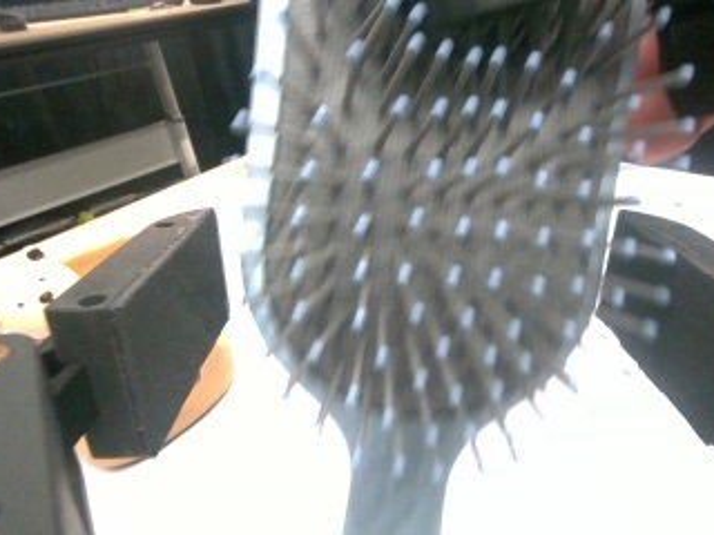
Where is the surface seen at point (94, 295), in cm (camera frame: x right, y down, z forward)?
(-3.8, 0.4, 7.2)

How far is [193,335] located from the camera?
9.0 cm

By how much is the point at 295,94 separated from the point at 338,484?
6.74 inches

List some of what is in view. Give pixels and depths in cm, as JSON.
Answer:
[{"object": "ball-tipped bristles", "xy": [442, 212], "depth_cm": 9.3}]

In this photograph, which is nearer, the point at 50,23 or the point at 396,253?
the point at 396,253

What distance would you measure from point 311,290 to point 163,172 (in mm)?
1920

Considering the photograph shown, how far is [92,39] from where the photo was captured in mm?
1041

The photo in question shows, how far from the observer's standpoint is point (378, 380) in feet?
0.311

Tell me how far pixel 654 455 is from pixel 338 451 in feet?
0.455

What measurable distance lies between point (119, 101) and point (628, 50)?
6.086ft

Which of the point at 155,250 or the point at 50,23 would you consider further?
the point at 50,23

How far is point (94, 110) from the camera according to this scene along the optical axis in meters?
1.635

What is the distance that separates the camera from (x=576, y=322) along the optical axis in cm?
9.4

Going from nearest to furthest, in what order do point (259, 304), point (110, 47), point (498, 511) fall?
point (259, 304) < point (498, 511) < point (110, 47)

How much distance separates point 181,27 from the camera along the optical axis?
1178 mm

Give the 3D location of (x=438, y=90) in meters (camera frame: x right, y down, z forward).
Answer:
(0.015, -0.033, 0.090)

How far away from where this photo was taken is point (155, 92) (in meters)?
1.719

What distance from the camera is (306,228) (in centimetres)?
9.3
